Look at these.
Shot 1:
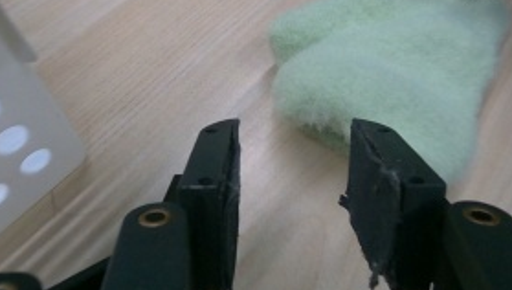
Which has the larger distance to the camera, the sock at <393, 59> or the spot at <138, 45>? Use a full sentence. Ranking the sock at <393, 59> and the spot at <138, 45> by depth, the farther comes out as the spot at <138, 45>.
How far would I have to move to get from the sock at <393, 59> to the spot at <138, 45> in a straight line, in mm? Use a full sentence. Measured point to point, the sock at <393, 59> and the spot at <138, 45> are 104 mm apart.
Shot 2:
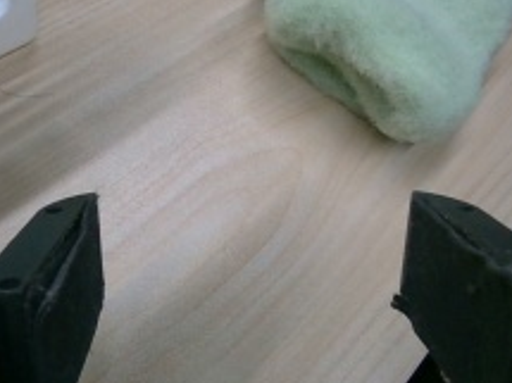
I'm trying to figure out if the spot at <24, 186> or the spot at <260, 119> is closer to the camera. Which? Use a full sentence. Weighing the spot at <24, 186> against the spot at <260, 119> for camera distance, the nearer is the spot at <24, 186>.
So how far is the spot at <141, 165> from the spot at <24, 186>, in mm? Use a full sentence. Measured in 3D, the distance from the spot at <141, 165> to the spot at <24, 186> is 31 mm.
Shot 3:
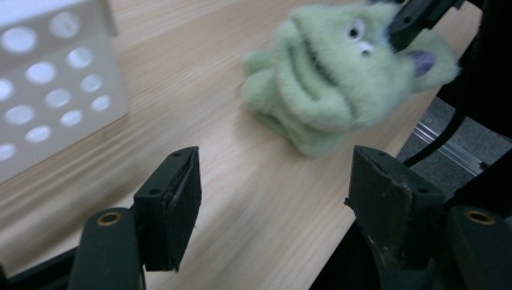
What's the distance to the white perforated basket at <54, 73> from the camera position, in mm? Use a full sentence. Along the camera's viewing axis, the white perforated basket at <54, 73> is 104 mm out.
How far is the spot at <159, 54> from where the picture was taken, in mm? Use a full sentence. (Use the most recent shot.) Measured from the camera, the spot at <159, 54> is 189 mm away.
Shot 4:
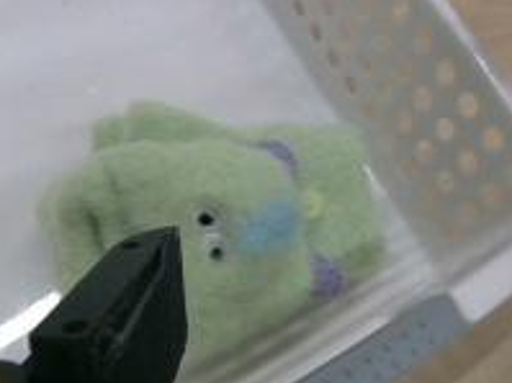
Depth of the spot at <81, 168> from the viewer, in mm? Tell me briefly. The depth of the spot at <81, 168> is 166 mm.
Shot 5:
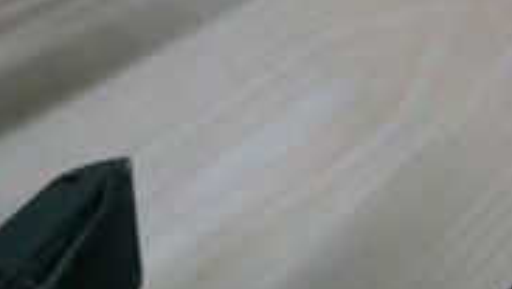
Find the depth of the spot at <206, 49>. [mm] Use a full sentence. Relative to the camera, the spot at <206, 49> sits at a depth of 154 mm.
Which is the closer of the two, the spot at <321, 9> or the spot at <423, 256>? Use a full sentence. In this photo, of the spot at <321, 9> and the spot at <423, 256>, the one closer to the camera is the spot at <423, 256>.
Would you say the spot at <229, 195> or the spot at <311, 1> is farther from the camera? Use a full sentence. Between the spot at <229, 195> and the spot at <311, 1>, the greater distance from the camera belongs to the spot at <311, 1>.
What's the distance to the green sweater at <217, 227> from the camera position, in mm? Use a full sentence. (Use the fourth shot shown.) The green sweater at <217, 227> lies at roughly 165 mm from the camera.
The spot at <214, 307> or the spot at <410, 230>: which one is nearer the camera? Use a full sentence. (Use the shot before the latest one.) Weighing the spot at <214, 307> against the spot at <410, 230> for camera distance, the nearer is the spot at <214, 307>.
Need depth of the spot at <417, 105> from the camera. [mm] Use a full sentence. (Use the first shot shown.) The image puts the spot at <417, 105> at a depth of 123 mm.
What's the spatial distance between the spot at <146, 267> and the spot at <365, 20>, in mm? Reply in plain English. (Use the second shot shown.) Straight-line distance, the spot at <146, 267> to the spot at <365, 20>: 96 mm.
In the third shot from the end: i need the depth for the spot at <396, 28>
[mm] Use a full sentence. From the lens, the spot at <396, 28> is about 121 mm away.
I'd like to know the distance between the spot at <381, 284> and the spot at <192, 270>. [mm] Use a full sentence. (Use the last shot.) The spot at <192, 270> lies at a distance from the spot at <381, 284> of about 40 mm.
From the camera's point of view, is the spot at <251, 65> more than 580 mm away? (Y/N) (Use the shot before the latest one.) N
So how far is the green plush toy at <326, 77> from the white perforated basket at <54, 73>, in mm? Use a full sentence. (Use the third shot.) The actual distance between the green plush toy at <326, 77> and the white perforated basket at <54, 73> is close to 118 mm.
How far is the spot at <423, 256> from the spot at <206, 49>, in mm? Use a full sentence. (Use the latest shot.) The distance separating the spot at <423, 256> and the spot at <206, 49> is roughly 72 mm.
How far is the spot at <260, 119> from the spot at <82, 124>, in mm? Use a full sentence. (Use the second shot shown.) The spot at <260, 119> and the spot at <82, 124> sit about 53 mm from each other.
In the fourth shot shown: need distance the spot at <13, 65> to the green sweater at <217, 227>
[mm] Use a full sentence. The direct distance between the spot at <13, 65> and the green sweater at <217, 227> works out to 129 mm.
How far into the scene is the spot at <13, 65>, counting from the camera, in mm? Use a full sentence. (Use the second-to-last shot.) Seen from the camera, the spot at <13, 65> lies at a depth of 240 mm.
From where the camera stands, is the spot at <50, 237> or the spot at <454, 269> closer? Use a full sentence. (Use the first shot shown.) Of the spot at <454, 269> and the spot at <50, 237>, the one nearer the lens is the spot at <454, 269>.
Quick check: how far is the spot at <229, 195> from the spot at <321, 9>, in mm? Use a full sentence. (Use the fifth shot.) A string stretched from the spot at <229, 195> to the spot at <321, 9> would measure 63 mm.
